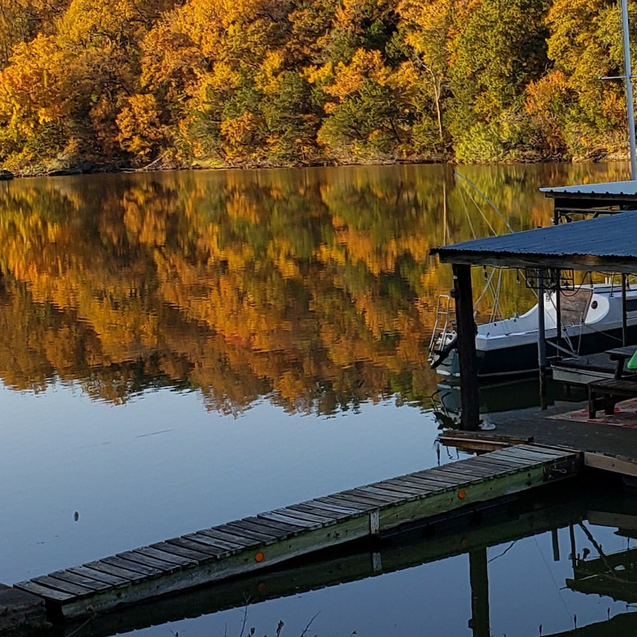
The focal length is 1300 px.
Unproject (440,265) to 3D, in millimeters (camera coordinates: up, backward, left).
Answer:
(1261, -30993, -2915)

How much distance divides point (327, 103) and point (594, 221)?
211 feet

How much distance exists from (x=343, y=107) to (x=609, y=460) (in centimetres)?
6382

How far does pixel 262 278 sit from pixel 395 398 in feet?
46.2

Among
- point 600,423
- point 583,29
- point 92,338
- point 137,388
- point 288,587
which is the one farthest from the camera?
point 583,29

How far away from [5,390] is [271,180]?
157ft

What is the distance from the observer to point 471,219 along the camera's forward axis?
133 ft

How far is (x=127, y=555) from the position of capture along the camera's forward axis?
10.7 m

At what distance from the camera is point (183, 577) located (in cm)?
1036

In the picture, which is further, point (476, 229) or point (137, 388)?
point (476, 229)

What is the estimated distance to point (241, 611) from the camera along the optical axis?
408 inches

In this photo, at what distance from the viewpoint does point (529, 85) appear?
65.4m

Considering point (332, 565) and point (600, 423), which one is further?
point (600, 423)

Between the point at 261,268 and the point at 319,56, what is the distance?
157ft

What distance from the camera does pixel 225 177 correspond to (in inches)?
2885

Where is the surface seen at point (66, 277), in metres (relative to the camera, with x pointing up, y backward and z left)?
(1.09, -34.69, 6.70)

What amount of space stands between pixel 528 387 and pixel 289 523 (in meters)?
7.21

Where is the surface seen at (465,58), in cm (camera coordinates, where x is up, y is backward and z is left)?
(1369, -6805, -773)

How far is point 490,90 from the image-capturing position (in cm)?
6794

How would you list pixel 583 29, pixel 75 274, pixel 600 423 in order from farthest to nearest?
pixel 583 29
pixel 75 274
pixel 600 423

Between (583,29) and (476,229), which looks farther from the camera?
(583,29)

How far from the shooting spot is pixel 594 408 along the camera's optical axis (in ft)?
46.1

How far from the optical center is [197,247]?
38.9 metres
